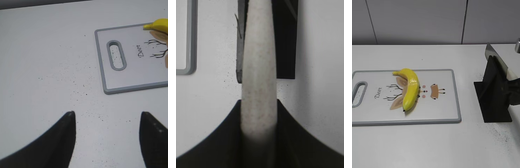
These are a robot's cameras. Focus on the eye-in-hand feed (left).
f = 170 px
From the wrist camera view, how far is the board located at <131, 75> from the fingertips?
298mm
